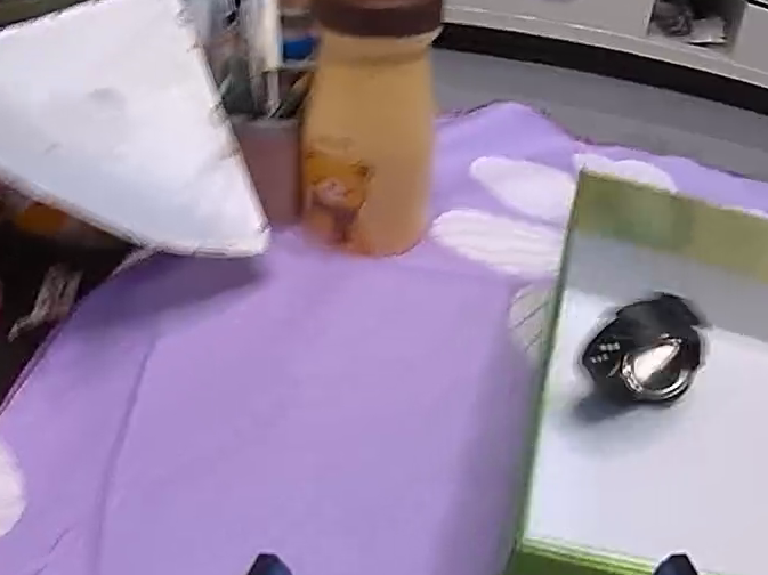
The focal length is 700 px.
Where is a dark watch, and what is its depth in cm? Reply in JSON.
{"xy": [649, 354], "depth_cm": 29.6}
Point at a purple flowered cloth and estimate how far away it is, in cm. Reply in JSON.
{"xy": [307, 405], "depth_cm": 29.2}
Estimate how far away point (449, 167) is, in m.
0.443
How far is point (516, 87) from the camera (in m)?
1.621
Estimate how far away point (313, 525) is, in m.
0.253
